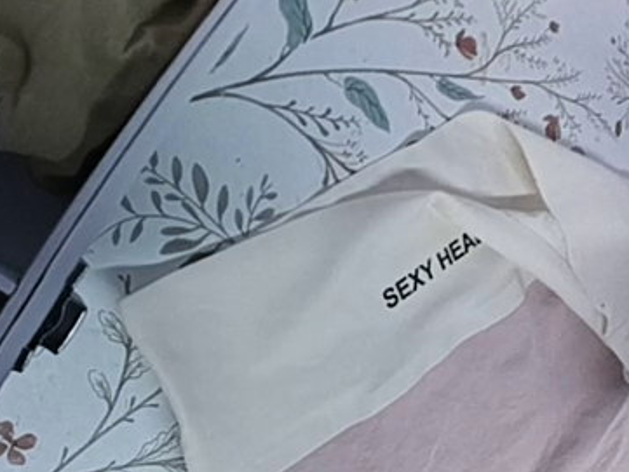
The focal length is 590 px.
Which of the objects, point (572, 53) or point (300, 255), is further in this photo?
point (572, 53)

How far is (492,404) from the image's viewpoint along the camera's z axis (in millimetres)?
228

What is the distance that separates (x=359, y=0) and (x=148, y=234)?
0.109 meters

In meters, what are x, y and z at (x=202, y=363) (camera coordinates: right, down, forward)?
(-0.033, 0.039, 0.174)

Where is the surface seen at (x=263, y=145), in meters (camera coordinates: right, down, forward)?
(-0.015, -0.028, 0.182)

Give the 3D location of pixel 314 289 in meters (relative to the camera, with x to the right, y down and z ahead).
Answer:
(0.000, 0.017, 0.191)

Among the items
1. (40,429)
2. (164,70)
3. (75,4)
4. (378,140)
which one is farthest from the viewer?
(378,140)

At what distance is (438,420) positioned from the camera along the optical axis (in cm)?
21.6

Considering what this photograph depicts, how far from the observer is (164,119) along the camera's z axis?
12.0cm

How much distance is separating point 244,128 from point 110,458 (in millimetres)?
109

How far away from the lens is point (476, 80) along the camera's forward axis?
0.725 feet

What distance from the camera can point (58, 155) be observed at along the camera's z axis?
11.7 centimetres

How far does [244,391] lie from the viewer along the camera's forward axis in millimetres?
181

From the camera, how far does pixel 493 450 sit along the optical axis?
230mm

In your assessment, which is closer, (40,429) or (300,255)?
(40,429)

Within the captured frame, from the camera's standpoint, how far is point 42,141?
11.2 centimetres

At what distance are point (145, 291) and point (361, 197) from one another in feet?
0.254

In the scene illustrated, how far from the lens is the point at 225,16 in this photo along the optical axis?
125 millimetres

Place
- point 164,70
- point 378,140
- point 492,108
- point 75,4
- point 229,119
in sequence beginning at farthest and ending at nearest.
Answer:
1. point 492,108
2. point 378,140
3. point 229,119
4. point 164,70
5. point 75,4

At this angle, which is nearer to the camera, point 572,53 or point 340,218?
point 340,218

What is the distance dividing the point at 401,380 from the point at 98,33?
6.03 inches

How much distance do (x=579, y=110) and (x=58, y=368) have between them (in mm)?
236
